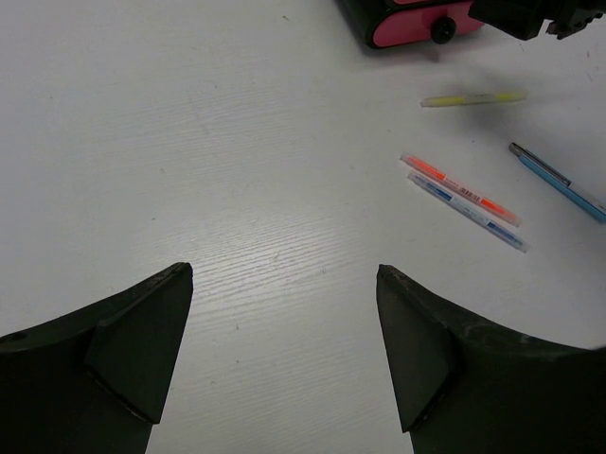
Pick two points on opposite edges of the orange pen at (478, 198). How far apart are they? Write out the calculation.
True size ≈ 15.2 cm
Edges: (402, 154), (519, 223)
Size in the image = √((519 − 402)² + (223 − 154)²) = 136 px
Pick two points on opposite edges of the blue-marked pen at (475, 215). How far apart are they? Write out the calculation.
True size ≈ 15.2 cm
Edges: (409, 173), (526, 248)
Size in the image = √((526 − 409)² + (248 − 173)²) = 139 px
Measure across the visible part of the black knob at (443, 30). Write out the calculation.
True size ≈ 2.9 cm
Edges: (431, 30), (455, 30)
Size in the image = 455 − 431 = 24 px
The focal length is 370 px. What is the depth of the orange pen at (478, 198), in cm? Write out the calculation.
Distance = focal length × true size / size in the image = 370 × 15.2 / 136 = 41.4 cm
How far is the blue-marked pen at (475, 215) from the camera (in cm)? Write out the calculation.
Distance = focal length × true size / size in the image = 370 × 15.2 / 139 = 40.5 cm
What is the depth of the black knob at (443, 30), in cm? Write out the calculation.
Distance = focal length × true size / size in the image = 370 × 2.9 / 24 = 44.7 cm
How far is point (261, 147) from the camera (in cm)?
40.0
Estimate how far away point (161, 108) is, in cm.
39.9
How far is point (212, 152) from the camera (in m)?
0.390
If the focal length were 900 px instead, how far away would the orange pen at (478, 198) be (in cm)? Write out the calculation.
Distance = focal length × true size / size in the image = 900 × 15.2 / 136 = 100.6 cm
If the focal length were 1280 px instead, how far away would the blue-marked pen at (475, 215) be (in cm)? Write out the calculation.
Distance = focal length × true size / size in the image = 1280 × 15.2 / 139 = 140.0 cm
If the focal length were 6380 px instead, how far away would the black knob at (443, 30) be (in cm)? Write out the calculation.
Distance = focal length × true size / size in the image = 6380 × 2.9 / 24 = 770.9 cm
